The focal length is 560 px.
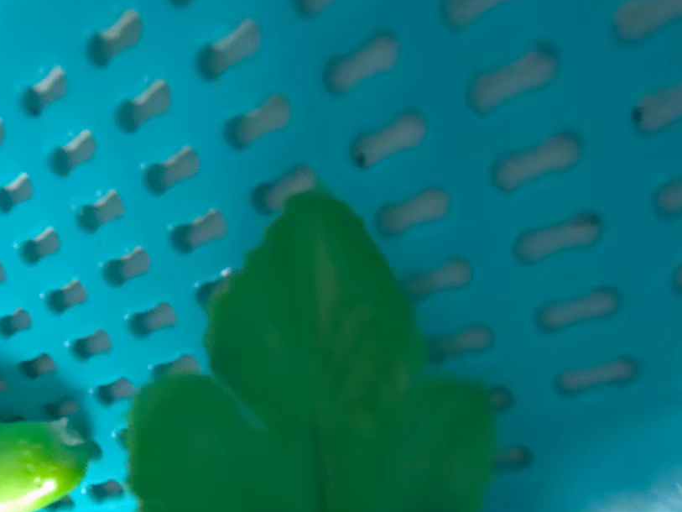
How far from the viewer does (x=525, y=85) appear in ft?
0.232

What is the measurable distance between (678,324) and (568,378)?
0.014 meters

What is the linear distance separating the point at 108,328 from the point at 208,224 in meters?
0.027

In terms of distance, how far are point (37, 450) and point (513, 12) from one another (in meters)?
0.096

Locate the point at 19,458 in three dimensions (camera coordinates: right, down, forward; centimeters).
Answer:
(-5.8, 3.4, 9.2)

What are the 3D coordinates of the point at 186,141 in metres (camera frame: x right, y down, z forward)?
(-0.022, -0.014, 0.083)

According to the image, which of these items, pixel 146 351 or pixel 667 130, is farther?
pixel 146 351

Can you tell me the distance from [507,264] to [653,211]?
1.6 cm

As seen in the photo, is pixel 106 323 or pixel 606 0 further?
pixel 106 323

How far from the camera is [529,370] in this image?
7.8 cm

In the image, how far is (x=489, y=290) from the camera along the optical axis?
77 mm

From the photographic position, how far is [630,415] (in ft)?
0.249

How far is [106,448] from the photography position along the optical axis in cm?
10.2

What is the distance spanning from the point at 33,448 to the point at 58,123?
53 millimetres

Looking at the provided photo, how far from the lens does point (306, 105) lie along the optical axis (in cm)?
7.7

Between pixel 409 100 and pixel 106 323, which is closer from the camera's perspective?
pixel 409 100

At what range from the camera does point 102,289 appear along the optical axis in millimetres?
93

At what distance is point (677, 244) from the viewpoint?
2.77 inches

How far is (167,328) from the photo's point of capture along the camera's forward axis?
0.302ft

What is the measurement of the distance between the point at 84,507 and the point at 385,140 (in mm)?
93

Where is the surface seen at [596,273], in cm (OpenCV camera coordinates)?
(3.1, 0.3, 7.3)
